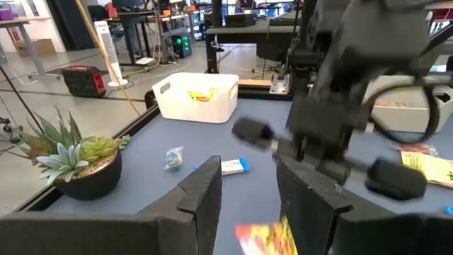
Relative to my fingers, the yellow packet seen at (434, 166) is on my right.
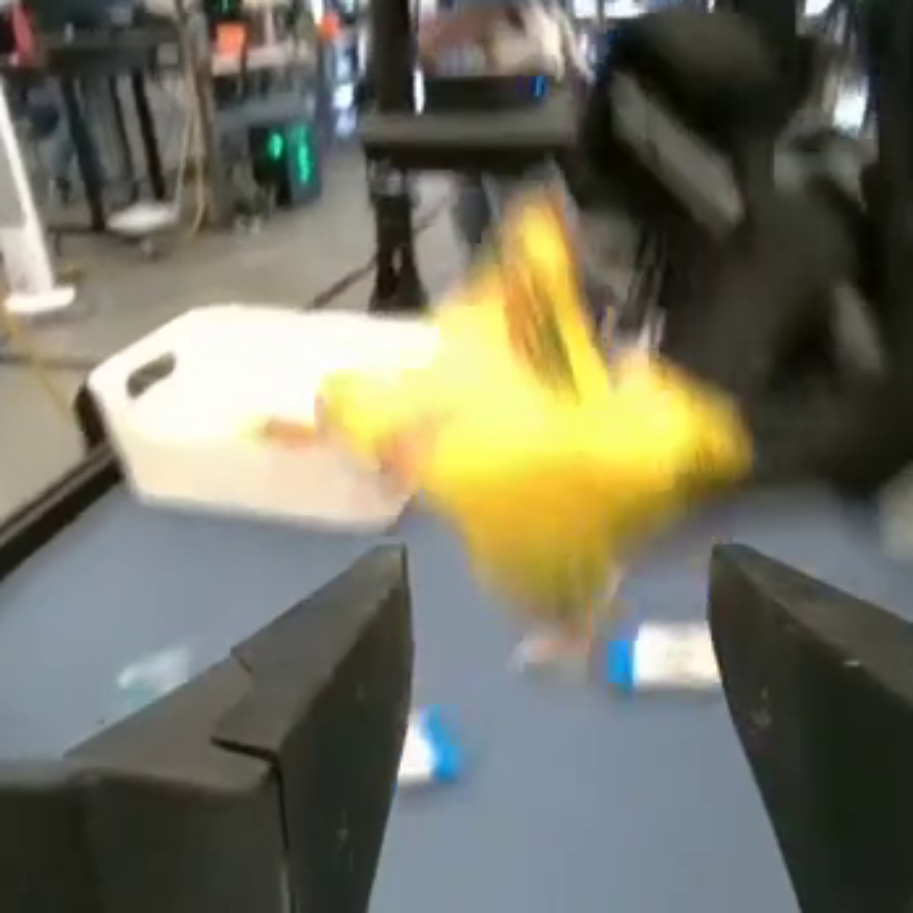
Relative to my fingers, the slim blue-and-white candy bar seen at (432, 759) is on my left.
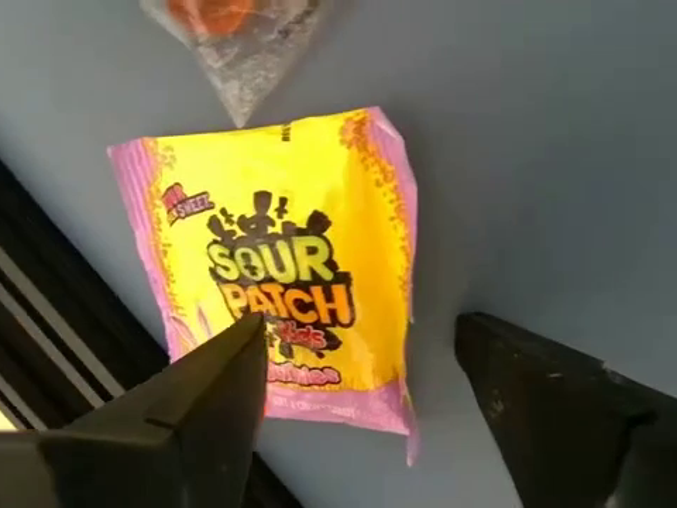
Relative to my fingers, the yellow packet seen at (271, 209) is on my left.
